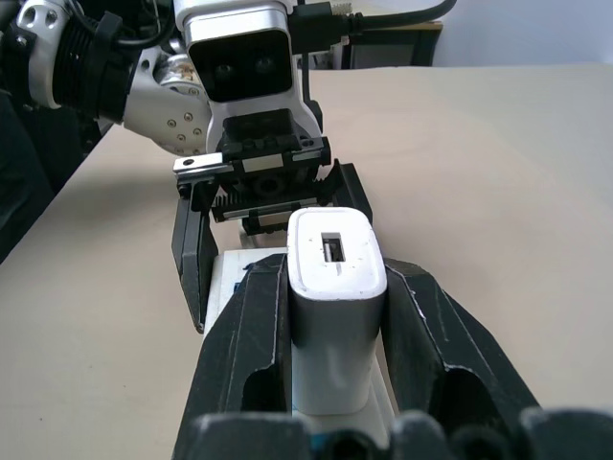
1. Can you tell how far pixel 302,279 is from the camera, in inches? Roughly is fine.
3 inches
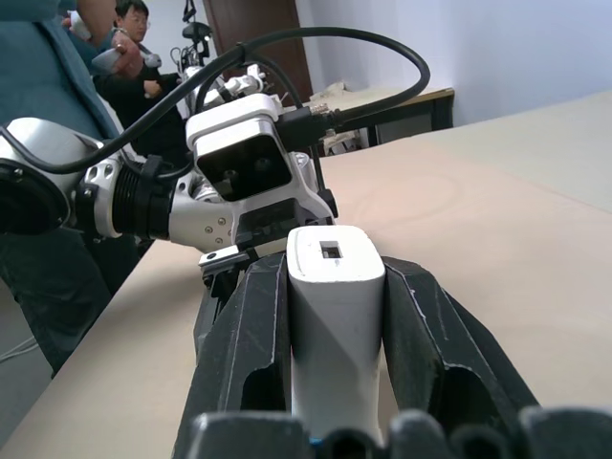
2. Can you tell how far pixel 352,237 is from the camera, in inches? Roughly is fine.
4 inches
